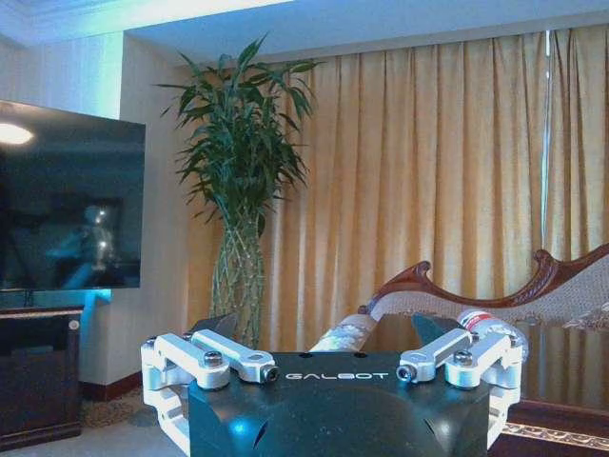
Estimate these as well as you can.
Behind the surface at <537, 192>, at a greater camera distance, sits the surface at <162, 144>, by 37 centimetres.
The surface at <559, 348> lies at a distance from the surface at <217, 33> of about 246 centimetres.
The surface at <559, 348> sits 61 centimetres from the camera.
The vector from the surface at <103, 156> to the surface at <544, 89> has a length of 266 centimetres.
